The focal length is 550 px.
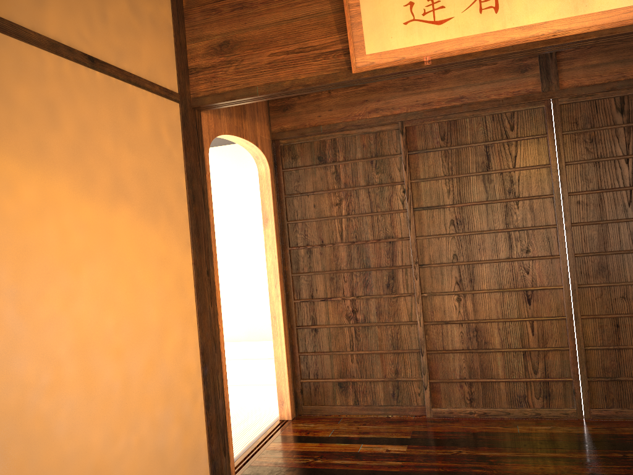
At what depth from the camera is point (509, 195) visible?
353 centimetres

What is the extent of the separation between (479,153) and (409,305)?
44.3 inches

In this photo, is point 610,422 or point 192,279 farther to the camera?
point 610,422

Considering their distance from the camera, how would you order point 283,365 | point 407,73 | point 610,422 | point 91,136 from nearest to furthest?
point 91,136 → point 407,73 → point 610,422 → point 283,365

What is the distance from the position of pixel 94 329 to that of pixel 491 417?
2620 mm

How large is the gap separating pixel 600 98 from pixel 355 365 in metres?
2.36

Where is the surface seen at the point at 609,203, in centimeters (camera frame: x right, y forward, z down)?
(180, 337, -11)

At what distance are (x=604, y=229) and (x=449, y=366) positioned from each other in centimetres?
130

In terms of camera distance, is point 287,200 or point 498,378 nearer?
point 498,378

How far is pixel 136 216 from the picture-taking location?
234 cm

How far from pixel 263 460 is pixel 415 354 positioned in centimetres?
123

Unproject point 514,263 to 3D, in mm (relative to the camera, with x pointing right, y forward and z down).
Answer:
(1271, 3526, 267)

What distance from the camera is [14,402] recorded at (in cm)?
166

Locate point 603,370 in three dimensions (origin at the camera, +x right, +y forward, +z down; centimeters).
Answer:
(177, 337, 91)

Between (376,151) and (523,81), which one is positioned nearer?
(523,81)

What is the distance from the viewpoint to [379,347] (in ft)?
12.5

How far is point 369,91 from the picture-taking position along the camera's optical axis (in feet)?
12.4

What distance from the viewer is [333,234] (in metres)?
3.92

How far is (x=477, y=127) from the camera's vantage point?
3594 mm

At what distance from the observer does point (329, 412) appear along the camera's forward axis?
12.8 feet

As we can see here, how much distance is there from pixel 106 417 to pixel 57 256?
0.64 m

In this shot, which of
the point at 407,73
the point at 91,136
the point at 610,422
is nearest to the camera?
the point at 91,136

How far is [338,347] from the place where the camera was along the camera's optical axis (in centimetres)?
391
